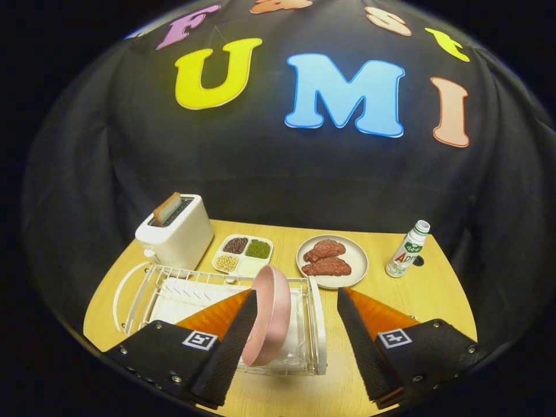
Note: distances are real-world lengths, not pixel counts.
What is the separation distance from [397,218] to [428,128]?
15.26 inches

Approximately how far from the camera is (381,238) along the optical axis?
587 mm

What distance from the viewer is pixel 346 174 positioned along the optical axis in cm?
54.4

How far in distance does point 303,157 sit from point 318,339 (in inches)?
20.25

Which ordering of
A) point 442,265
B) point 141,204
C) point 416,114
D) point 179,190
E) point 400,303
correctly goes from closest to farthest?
point 400,303 < point 416,114 < point 442,265 < point 179,190 < point 141,204

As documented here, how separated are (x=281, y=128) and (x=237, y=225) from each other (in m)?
0.41

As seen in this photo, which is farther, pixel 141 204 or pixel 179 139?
pixel 141 204

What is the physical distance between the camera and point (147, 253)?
1.227 feet

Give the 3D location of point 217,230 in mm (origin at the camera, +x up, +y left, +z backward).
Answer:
(-89, 218, -653)

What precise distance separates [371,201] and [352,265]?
0.843ft

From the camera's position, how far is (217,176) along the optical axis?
619 mm

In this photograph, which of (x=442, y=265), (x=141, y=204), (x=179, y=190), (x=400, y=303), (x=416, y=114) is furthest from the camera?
(x=141, y=204)

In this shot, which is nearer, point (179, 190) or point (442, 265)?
point (442, 265)

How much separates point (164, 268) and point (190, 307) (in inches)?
5.09

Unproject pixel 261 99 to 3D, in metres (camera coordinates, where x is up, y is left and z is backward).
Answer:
(0.357, 0.057, -0.460)

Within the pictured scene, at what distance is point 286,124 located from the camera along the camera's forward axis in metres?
0.49

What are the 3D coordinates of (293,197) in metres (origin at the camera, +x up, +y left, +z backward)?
(0.041, -0.050, -0.623)

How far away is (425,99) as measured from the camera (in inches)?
13.51

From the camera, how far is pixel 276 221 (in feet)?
2.25

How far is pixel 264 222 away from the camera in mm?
699

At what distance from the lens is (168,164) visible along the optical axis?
61.2 cm

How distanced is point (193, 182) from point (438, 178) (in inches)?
34.31

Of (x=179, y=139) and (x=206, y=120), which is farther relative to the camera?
(x=179, y=139)
